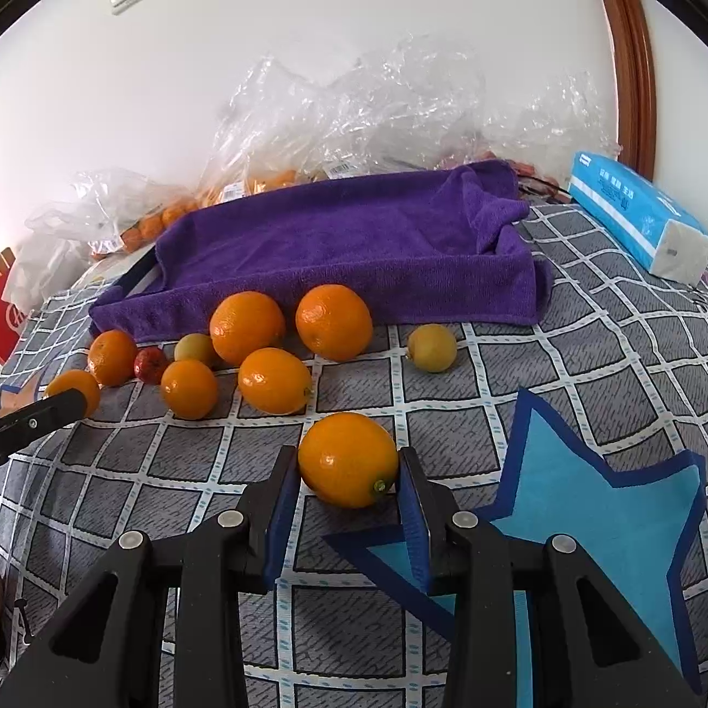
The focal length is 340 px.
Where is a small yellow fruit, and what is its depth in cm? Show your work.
Pixel: (430, 345)
Edge pixels: (408, 348), (456, 348)
Size in the image = 456 - 408 = 48 px
Actual size ≈ 2.3 cm
Distance from the camera = focal length · actual size / size in the image = 340 · 2.3 / 48 = 16.3 cm
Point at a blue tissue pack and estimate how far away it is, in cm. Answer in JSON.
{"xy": [600, 180], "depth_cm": 21.0}
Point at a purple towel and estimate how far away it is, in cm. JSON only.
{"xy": [427, 246], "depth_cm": 22.6}
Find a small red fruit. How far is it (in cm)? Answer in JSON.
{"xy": [149, 365], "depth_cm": 18.6}
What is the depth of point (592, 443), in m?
0.114
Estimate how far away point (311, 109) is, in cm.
34.8
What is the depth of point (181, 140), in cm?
41.6
